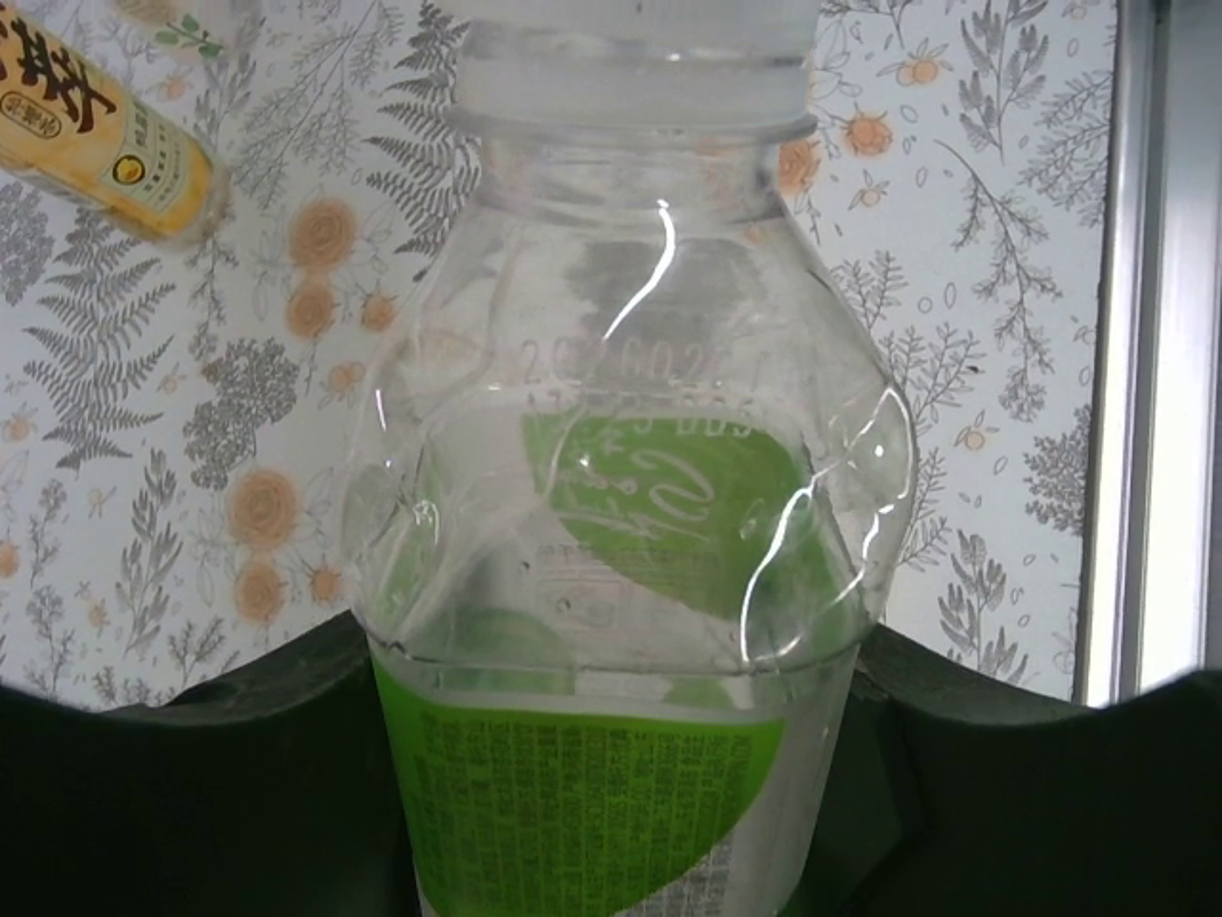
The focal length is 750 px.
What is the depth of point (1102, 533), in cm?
30.2
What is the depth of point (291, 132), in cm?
40.6
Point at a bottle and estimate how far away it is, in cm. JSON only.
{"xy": [79, 134], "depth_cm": 32.2}
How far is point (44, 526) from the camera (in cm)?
41.0
